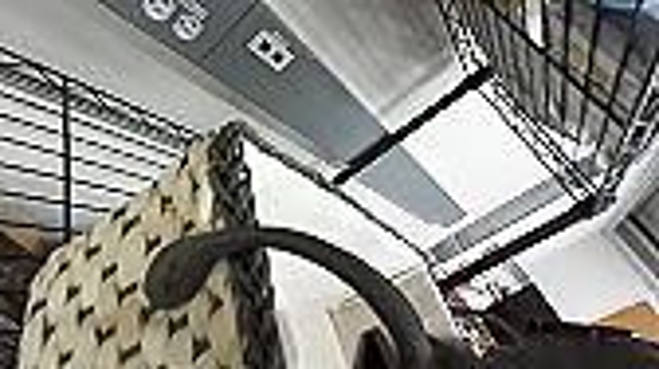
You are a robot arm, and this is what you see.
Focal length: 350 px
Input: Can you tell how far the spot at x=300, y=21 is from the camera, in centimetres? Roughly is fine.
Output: roughly 54 centimetres
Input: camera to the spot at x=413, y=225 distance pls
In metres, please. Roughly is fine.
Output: roughly 1.45 metres
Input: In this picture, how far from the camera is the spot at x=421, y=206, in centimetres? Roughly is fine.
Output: roughly 120 centimetres
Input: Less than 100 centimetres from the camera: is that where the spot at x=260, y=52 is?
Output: yes
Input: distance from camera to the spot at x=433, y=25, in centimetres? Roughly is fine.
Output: roughly 64 centimetres
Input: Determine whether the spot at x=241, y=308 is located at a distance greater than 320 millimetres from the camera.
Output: no
